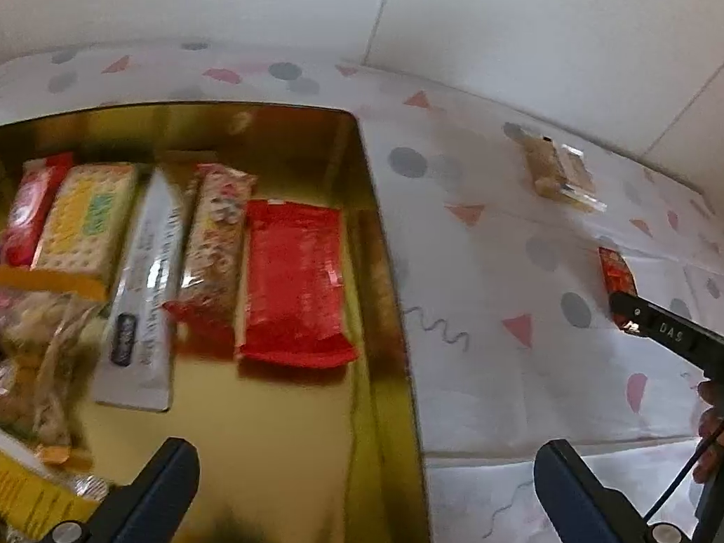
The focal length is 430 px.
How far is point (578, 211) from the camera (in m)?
0.353
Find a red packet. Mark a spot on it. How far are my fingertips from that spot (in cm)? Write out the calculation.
Where the fingertips would meet: pixel (365, 428), depth ~ 13.1 cm
Red packet: pixel (292, 320), depth ~ 22.4 cm
Forward = object depth - fingertip depth = 22.4 - 13.1 = 9.3 cm
Right of the fingertips ~ -3.8 cm
Down from the fingertips ~ -3.2 cm
Total distance = sqrt(forward**2 + right**2 + down**2) = sqrt(9.3**2 + (-3.8)**2 + (-3.2)**2) = 10.5 cm
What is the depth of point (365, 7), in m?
0.318
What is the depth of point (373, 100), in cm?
34.6
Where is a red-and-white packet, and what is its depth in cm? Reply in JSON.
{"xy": [43, 175], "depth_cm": 21.8}
